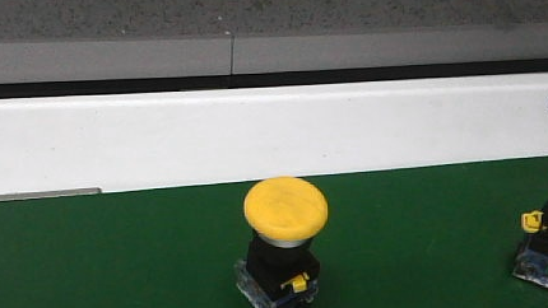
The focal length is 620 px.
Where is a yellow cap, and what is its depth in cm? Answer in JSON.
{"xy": [284, 206], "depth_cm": 27.7}
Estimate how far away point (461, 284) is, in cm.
34.5
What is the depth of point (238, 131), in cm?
52.3
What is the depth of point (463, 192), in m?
0.390
